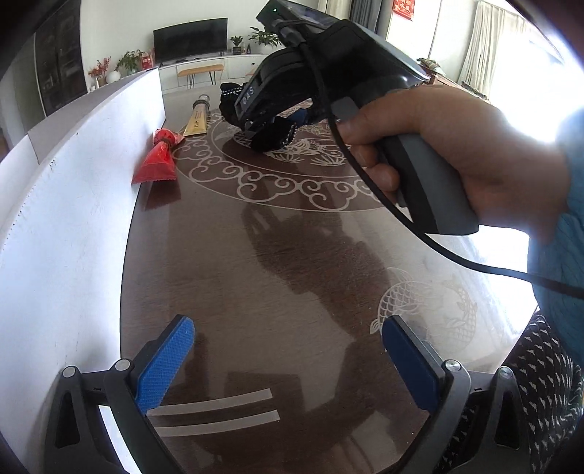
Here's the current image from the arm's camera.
Of the point at (411, 277) and the point at (214, 345), the one in front from the camera's view is the point at (214, 345).
Of the two, the point at (183, 334) and the red packet at (157, 160), the farther is the red packet at (157, 160).
In camera coordinates, the point at (207, 418) has a depth of 9.2 cm.
distance from the point at (214, 345) to the red packet at (157, 160) is roughly 17.2 cm
The estimated depth of the point at (472, 276) from the camera is 16.0 cm.
The distance from the camera to the point at (232, 440) is 8.6 cm.
